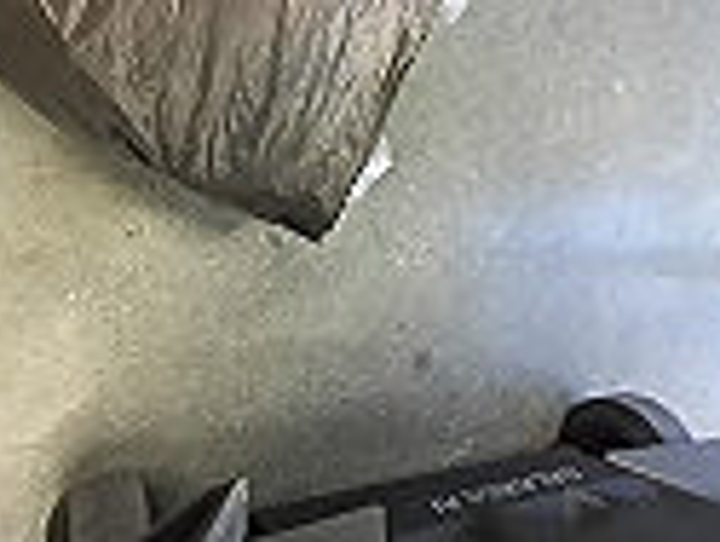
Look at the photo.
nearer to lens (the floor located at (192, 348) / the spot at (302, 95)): The spot at (302, 95)
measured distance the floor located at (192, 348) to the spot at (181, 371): 22 mm
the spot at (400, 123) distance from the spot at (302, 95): 304 mm
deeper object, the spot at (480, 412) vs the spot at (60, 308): The spot at (480, 412)
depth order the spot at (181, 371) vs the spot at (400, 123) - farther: The spot at (400, 123)
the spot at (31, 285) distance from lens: 395 mm
